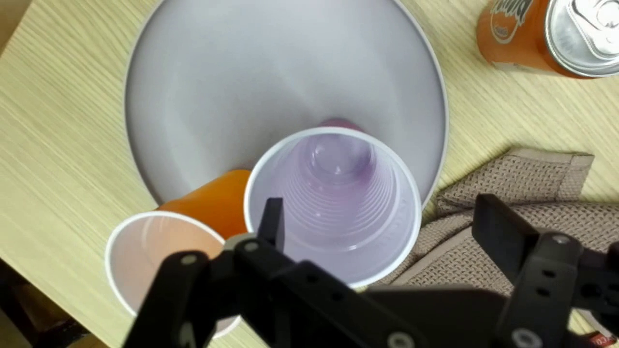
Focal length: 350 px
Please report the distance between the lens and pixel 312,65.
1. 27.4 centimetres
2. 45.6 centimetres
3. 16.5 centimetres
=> 1
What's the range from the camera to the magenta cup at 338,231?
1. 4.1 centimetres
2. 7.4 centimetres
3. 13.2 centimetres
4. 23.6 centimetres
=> 4
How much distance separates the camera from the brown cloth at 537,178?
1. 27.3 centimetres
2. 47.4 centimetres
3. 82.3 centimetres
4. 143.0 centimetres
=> 1
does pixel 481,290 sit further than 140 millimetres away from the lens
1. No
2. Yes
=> 1
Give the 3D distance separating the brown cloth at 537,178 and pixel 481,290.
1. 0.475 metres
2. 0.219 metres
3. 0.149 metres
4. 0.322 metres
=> 2
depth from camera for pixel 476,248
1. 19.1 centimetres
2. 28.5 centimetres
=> 2
